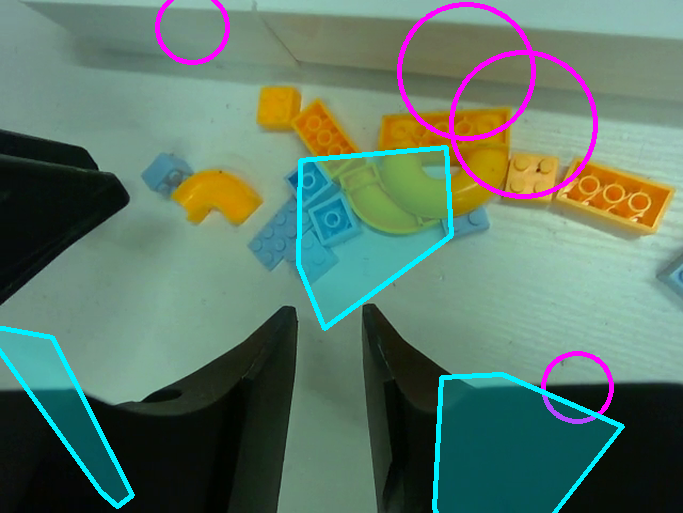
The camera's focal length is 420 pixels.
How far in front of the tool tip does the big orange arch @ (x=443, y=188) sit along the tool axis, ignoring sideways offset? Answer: I'd say 3.8 centimeters.
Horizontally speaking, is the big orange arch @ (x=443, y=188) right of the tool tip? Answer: Yep
